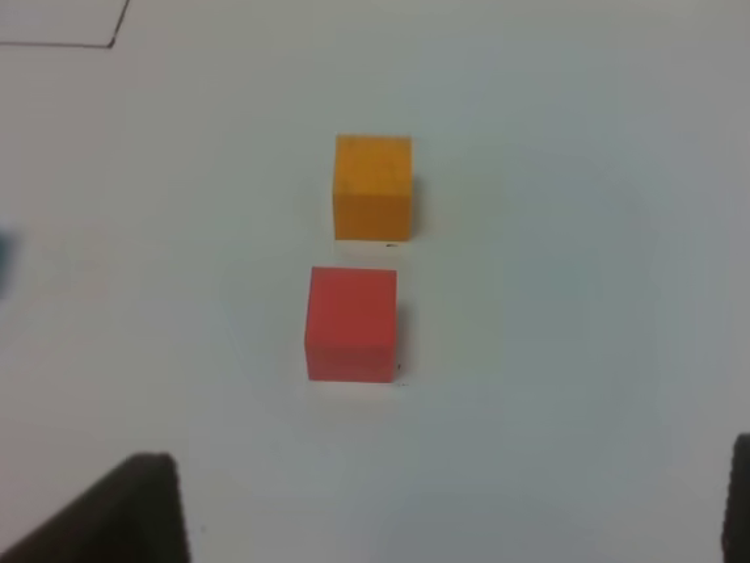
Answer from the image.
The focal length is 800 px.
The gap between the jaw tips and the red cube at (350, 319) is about 9.7 in.
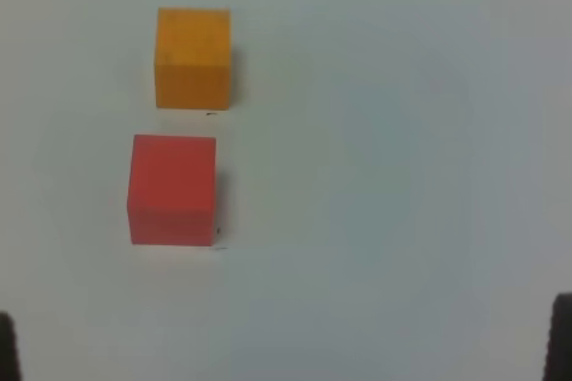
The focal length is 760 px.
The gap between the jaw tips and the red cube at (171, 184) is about 9.7 in.
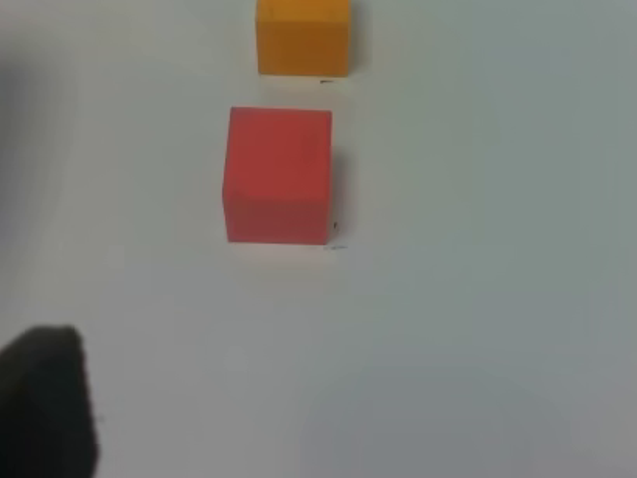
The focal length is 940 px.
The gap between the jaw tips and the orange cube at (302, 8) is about 12.0 in.
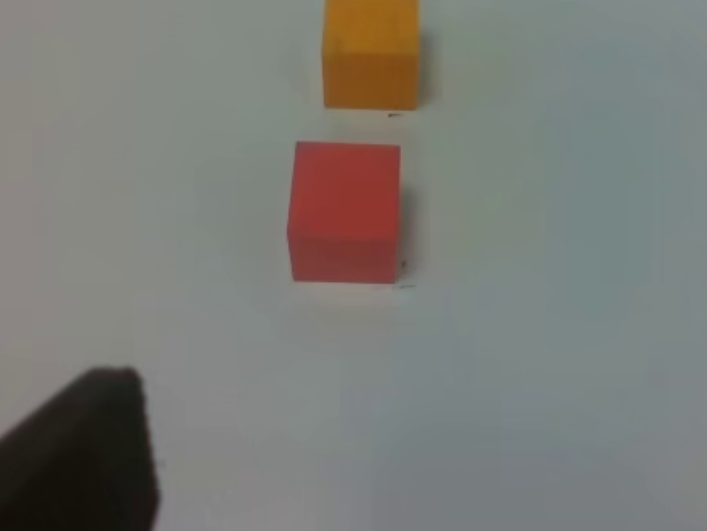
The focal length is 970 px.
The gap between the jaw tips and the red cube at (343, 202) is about 9.7 in.
